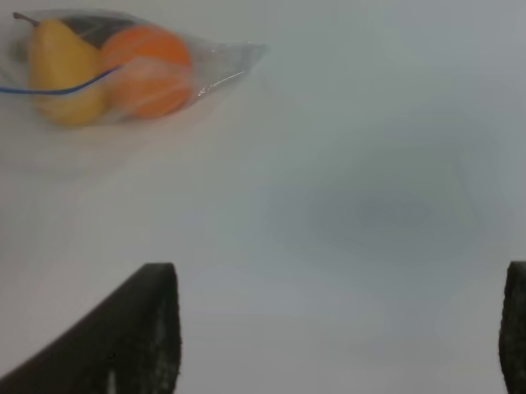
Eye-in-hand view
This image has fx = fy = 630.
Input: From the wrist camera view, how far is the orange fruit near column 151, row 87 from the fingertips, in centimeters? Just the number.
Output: 42.3
